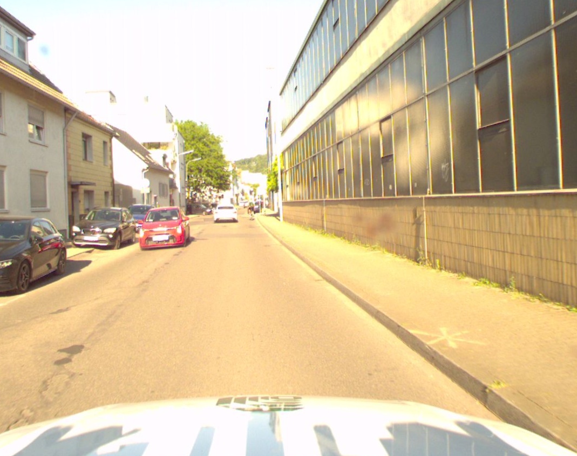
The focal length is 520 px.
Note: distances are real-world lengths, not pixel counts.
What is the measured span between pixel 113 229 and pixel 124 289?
10.9 m

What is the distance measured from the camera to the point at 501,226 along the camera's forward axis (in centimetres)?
757

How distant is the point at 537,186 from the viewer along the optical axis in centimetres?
683

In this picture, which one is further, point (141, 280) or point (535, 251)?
point (141, 280)

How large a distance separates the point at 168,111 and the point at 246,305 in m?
57.3

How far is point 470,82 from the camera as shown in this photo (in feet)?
27.7

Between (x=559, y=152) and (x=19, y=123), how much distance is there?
1864 cm

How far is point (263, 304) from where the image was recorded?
780 cm

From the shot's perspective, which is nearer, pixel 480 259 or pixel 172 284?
pixel 480 259

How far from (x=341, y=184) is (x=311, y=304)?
34.9 feet

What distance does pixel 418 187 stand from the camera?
11034mm

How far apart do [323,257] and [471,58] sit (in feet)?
20.1

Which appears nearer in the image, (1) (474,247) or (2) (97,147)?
(1) (474,247)

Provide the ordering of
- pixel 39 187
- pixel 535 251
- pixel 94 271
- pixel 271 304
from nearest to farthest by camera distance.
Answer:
pixel 535 251
pixel 271 304
pixel 94 271
pixel 39 187

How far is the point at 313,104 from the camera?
2220 centimetres

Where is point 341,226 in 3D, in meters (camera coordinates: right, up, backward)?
(1.70, 0.06, -17.70)

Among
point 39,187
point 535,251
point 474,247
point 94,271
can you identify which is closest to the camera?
point 535,251

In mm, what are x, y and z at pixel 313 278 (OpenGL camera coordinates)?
(449, -982, -10597)

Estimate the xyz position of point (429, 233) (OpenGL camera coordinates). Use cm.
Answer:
(264, -9, -1019)

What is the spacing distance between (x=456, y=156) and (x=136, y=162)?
114 feet

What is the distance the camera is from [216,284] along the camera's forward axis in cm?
970

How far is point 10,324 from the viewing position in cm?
675

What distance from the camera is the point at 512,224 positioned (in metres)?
7.28
